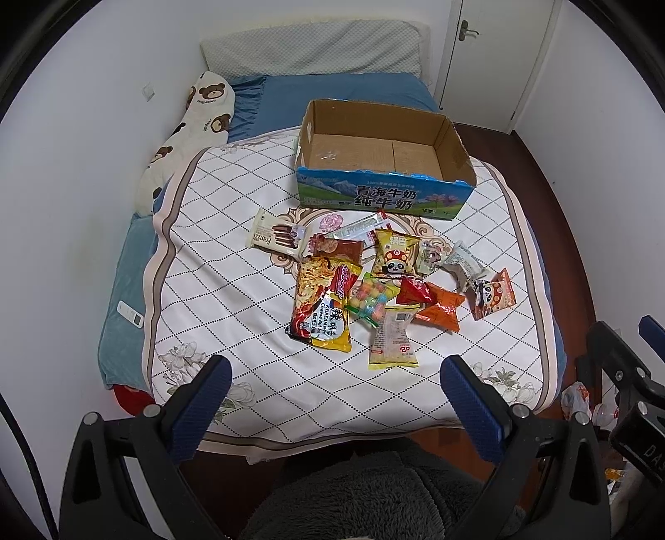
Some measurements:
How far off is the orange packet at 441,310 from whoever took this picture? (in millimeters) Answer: 412 millimeters
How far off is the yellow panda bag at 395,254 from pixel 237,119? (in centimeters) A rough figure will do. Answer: 126 centimeters
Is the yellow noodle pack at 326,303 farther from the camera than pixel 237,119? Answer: nope
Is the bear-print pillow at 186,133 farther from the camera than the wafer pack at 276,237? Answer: yep
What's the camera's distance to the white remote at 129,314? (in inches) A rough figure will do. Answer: 26 inches
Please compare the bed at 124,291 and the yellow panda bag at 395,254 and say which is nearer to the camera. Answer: the yellow panda bag
